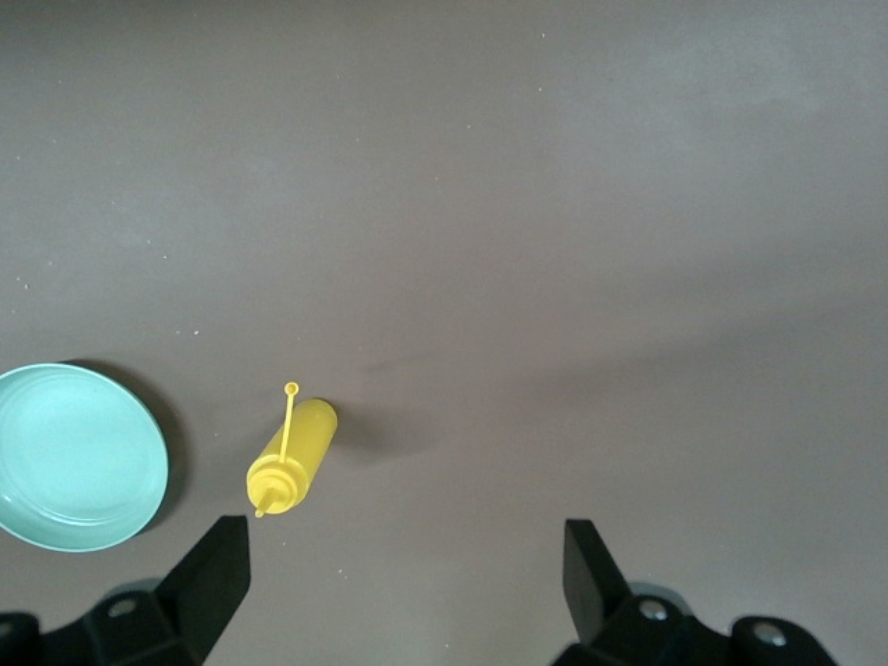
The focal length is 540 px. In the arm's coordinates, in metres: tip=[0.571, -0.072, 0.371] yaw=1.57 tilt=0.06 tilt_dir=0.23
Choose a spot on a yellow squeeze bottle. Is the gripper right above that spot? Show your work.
Yellow squeeze bottle: at (282, 472)
Going straight down, the gripper lands at: (427, 333)
Offset right in the image ≈ -0.108 m
Offset up in the image ≈ -0.078 m
Image right, in the arm's axes = (cos(yaw), sin(yaw)) = (cos(1.57), sin(1.57)) = (0.001, 1.000)
Image up, in the arm's axes = (-sin(yaw), cos(yaw)) = (-1.000, 0.001)
Move = offset right * image right + offset up * image up = -0.108 * (0.001, 1.000) + (-0.078) * (-1.000, 0.001) = (0.078, -0.108) m
Goal = tip + move = (0.571, -0.072) + (0.078, -0.108) = (0.649, -0.180) m
Distance to move = sqrt(0.078^2 + (-0.108)^2) = 0.133 m
Lined up (within 0.02 m)? 0.133 >= 0.02, so no
